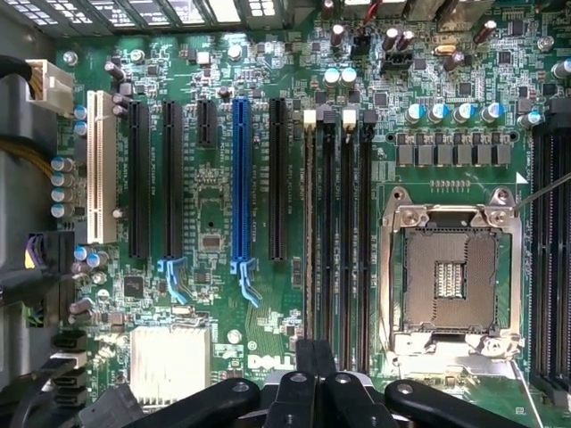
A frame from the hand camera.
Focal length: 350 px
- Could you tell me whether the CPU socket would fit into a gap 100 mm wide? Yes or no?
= Yes.
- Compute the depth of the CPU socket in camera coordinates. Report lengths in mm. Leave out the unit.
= 195
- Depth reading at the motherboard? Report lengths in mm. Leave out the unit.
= 205
